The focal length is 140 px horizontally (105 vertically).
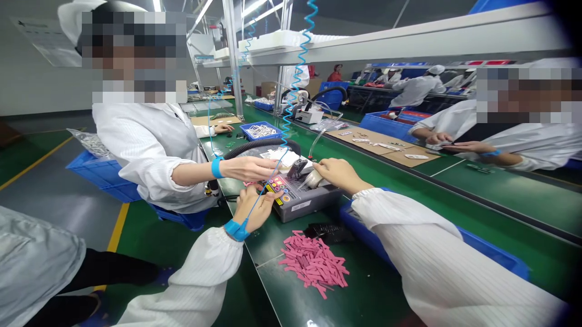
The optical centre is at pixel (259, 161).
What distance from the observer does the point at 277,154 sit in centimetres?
49.0

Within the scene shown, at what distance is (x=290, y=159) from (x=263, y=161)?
17.9cm

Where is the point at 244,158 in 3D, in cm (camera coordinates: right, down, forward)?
(-3.1, -0.8, 30.0)

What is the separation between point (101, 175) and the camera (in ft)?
3.477

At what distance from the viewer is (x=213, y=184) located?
0.532m

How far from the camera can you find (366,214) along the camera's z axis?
0.224 metres

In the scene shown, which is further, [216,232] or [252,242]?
[252,242]

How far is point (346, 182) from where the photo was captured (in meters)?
0.292

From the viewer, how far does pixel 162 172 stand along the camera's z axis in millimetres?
340

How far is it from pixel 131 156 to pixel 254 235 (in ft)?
1.357

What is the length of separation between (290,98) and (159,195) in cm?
167.7

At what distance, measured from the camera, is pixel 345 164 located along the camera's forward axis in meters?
0.333

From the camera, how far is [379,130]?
171.9 centimetres

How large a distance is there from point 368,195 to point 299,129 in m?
1.070

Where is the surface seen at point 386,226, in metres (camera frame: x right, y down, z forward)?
(0.190, 0.129, 0.210)

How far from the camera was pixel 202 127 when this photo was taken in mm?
877

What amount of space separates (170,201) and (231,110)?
4.119 feet

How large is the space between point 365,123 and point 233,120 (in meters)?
1.745

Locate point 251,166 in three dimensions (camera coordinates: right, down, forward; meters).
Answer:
(-0.016, 0.014, 0.278)
